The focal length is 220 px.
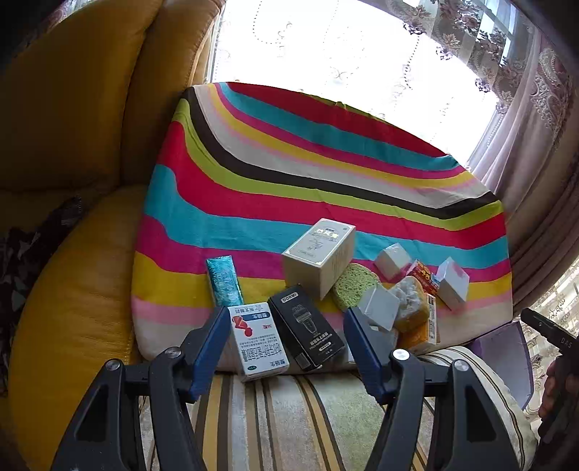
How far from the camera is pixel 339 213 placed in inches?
15.52

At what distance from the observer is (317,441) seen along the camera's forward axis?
4.66 inches

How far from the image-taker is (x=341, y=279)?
277 mm

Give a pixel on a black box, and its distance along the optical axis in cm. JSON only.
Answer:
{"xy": [308, 326], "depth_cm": 20.2}

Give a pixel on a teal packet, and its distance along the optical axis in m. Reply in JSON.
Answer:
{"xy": [223, 280], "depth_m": 0.226}

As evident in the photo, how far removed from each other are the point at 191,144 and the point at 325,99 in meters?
0.423

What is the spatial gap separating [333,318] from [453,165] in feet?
2.442

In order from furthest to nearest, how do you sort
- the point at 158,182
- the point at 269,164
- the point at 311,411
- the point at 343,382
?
1. the point at 269,164
2. the point at 158,182
3. the point at 343,382
4. the point at 311,411

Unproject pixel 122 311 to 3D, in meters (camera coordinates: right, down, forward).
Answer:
(-0.175, 0.066, 0.186)

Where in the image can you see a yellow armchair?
[72,144]

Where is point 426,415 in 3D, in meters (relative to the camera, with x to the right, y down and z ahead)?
(0.125, 0.147, 0.128)

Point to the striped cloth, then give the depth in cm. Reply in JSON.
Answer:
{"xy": [289, 174], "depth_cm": 44.3}

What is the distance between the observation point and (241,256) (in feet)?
0.934

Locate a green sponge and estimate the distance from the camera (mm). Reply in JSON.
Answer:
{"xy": [353, 287], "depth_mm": 274}

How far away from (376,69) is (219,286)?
699 mm

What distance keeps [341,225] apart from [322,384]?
7.41 inches

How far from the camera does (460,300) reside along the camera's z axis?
28.6 centimetres

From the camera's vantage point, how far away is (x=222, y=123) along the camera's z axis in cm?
38.8

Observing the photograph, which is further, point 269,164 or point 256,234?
point 269,164

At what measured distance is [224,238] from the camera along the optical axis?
0.297m

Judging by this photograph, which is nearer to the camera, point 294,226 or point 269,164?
point 294,226

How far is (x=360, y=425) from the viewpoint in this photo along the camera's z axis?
131 mm

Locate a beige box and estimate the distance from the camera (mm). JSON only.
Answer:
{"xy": [320, 259], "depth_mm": 228}
